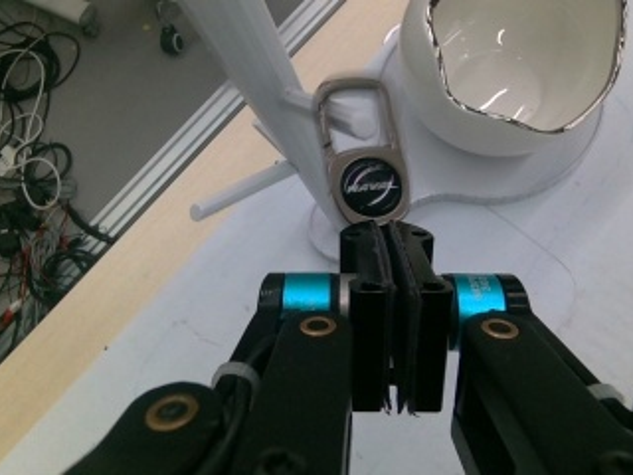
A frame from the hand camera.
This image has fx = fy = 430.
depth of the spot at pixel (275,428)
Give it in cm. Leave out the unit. 5.2
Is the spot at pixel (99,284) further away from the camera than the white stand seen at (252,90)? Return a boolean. true
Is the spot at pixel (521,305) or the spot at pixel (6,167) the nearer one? spot at pixel (521,305)
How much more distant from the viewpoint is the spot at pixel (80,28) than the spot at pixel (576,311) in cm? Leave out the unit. 102.7
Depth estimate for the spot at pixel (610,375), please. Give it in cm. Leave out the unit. 26.7
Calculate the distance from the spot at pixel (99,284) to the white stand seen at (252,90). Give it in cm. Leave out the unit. 30.7
